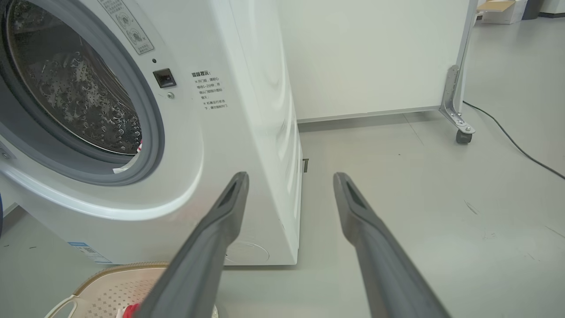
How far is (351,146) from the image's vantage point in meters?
0.824

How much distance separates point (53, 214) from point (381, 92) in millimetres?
1009

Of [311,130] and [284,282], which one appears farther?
[311,130]

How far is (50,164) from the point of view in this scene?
372 millimetres

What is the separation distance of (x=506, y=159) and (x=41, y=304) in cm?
138.1

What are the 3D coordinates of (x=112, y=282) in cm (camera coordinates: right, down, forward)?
(-34.5, 22.5, 43.9)

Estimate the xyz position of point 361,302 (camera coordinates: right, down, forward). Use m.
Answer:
(0.165, 0.255, 0.422)

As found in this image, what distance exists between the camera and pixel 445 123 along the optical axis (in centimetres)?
80.9

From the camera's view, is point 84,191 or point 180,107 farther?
point 84,191

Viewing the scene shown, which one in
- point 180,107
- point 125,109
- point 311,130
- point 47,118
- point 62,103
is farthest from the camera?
point 311,130

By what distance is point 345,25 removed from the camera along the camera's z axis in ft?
2.266

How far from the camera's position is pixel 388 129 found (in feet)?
2.809

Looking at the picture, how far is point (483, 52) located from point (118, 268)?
7.124ft

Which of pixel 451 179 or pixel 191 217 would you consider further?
pixel 451 179

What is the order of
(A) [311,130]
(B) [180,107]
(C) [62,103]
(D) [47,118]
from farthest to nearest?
(A) [311,130], (C) [62,103], (D) [47,118], (B) [180,107]

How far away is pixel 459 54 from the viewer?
69.8 cm

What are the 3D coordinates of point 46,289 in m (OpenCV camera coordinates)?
(-0.648, 0.324, 0.572)

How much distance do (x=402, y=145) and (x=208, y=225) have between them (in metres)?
0.839

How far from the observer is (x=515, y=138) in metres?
0.678

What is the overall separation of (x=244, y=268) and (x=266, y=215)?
0.770 ft

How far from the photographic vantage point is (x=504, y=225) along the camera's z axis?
0.473 m

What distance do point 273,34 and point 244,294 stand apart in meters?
0.567

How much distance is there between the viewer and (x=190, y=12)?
0.198 metres
